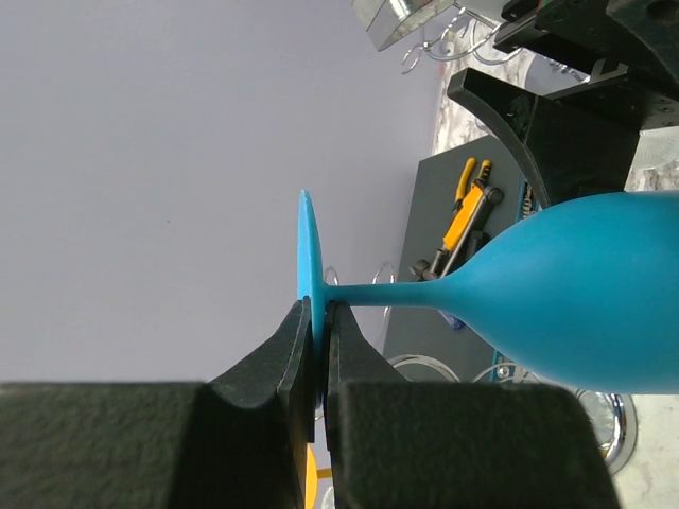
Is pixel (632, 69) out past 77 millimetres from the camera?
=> yes
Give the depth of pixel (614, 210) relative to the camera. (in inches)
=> 6
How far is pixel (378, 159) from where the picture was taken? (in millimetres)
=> 880
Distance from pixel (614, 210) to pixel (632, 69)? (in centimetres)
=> 6
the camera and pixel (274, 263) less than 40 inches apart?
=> yes
